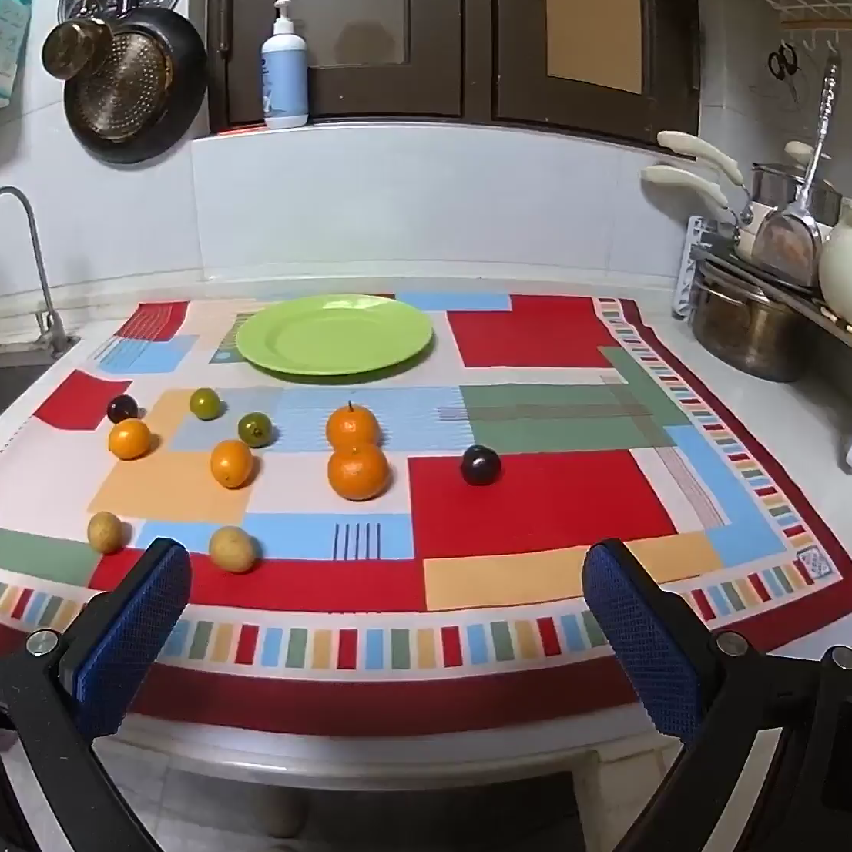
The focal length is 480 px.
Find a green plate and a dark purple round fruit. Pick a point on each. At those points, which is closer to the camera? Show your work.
Green plate: pixel (327, 333), depth ≈ 54.3 cm
Dark purple round fruit: pixel (481, 462), depth ≈ 32.1 cm
Compare the depths: 32.1 < 54.3
Answer: dark purple round fruit
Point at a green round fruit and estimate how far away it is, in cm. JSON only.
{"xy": [254, 427], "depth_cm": 35.6}
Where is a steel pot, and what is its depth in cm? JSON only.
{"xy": [750, 330], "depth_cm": 46.4}
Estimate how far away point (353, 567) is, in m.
0.268
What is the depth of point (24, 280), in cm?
60.6
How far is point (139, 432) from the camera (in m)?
0.344
